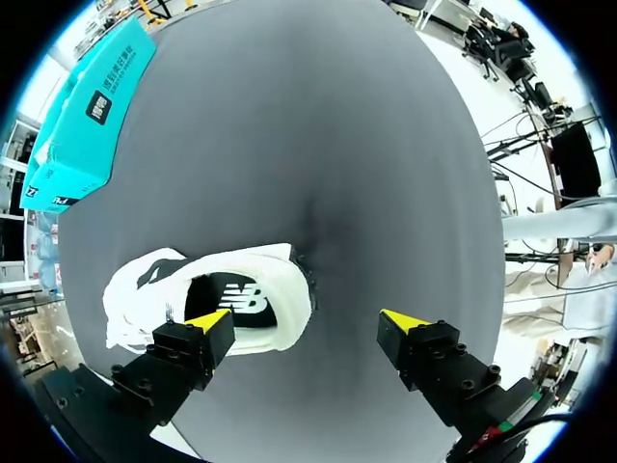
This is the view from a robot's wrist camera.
Q1. Where along the depth axis is the spot at pixel (350, 268), counting from the camera in mm? Roughly is fine. Tell me briefly.
A1. 227 mm from the camera.

Q2. How far into the scene is the spot at pixel (327, 397), counting from the camera in mm? Roughly is fine. Answer in a sentence.
A2. It's 217 mm away.

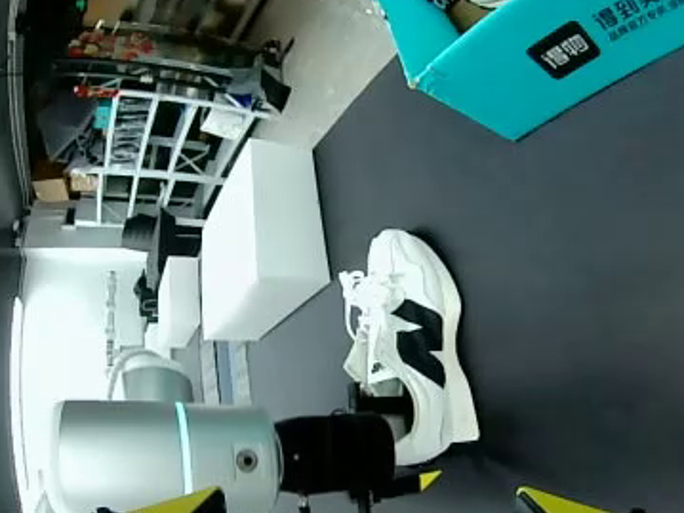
Q3. Where along the depth axis is the spot at pixel (193, 307), counting from the camera in mm? Roughly is fine. Tell me briefly.
A3. 1620 mm from the camera.

Q4. How far into the scene is the spot at pixel (296, 92), counting from the camera in mm? Roughly is fine. Answer in a sentence.
A4. It's 3107 mm away.

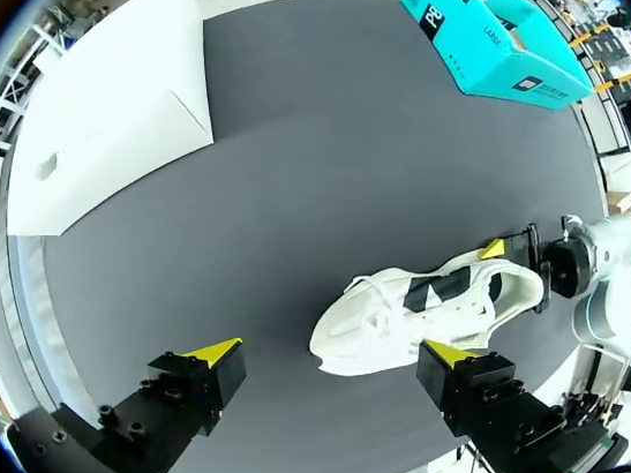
Q5. Where along the depth axis is the spot at pixel (216, 79), counting from the camera in mm? Roughly is fine. Tell me briefly.
A5. 290 mm from the camera.

Q6. How far into the scene is the spot at pixel (359, 398), counting from the camera in mm? Roughly is fine. Answer in a sentence.
A6. It's 291 mm away.

